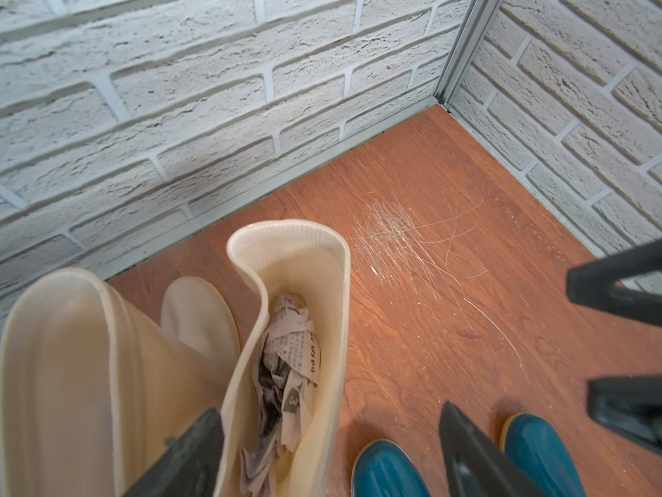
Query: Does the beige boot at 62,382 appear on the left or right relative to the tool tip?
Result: Left.
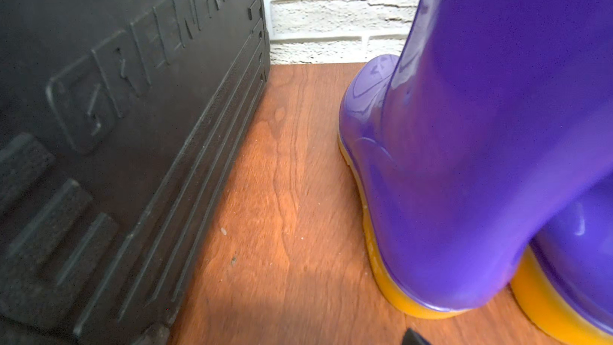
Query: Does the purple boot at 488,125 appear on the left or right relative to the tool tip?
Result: Right.
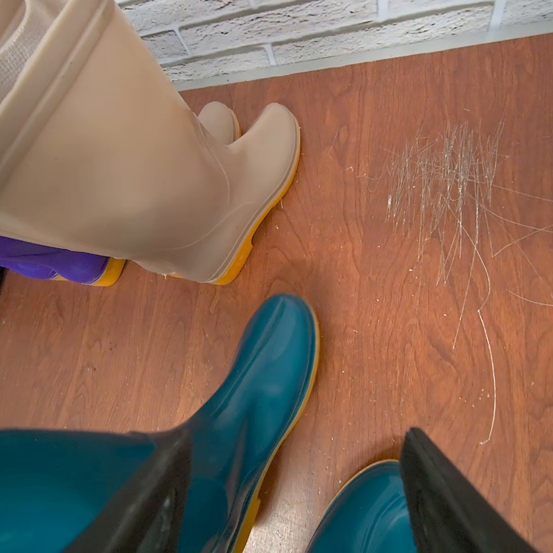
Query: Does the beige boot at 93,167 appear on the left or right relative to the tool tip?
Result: Left.
